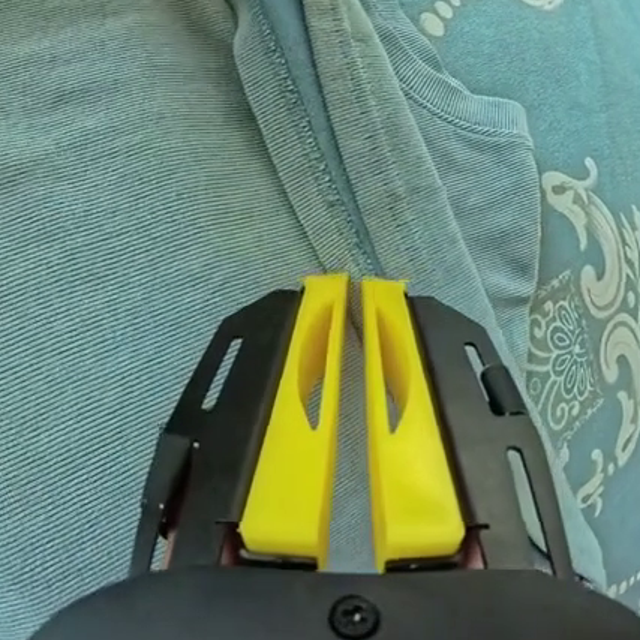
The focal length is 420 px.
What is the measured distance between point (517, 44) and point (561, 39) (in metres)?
0.062

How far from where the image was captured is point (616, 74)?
0.291m

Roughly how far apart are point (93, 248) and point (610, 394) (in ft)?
1.132

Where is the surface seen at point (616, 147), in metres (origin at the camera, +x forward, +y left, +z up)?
(0.283, -0.250, 0.144)

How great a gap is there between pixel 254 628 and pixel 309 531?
0.065 feet

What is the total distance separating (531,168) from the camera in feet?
0.710

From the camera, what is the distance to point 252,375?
3.48 inches

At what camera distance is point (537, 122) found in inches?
10.07

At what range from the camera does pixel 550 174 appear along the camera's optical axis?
0.257 m

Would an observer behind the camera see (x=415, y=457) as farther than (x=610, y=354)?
No

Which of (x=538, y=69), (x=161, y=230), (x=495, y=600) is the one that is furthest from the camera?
(x=538, y=69)

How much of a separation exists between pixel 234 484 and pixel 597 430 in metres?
0.303

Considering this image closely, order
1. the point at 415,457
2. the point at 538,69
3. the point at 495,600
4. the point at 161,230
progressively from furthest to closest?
the point at 538,69, the point at 161,230, the point at 415,457, the point at 495,600

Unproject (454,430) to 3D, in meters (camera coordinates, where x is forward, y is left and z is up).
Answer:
(0.076, -0.025, -0.021)

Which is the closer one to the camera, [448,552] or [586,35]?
[448,552]

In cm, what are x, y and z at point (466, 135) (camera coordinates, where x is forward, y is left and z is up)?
(21.3, -8.2, 10.3)

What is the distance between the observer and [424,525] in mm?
64

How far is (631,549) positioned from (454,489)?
1.286ft

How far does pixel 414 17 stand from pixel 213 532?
28.5 centimetres

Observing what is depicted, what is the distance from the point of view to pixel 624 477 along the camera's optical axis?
28.2 centimetres

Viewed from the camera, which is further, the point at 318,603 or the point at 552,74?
the point at 552,74

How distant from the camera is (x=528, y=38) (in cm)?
25.9

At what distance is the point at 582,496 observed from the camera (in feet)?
0.872
